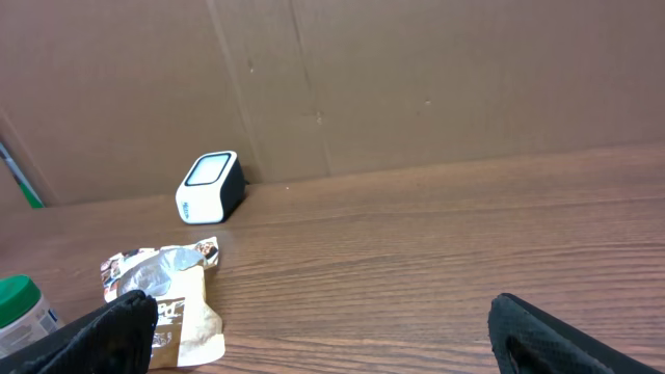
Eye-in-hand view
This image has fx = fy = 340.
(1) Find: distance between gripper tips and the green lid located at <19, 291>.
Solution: 413 millimetres
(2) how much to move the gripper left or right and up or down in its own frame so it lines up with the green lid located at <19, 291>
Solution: 322 millimetres left, 172 millimetres down
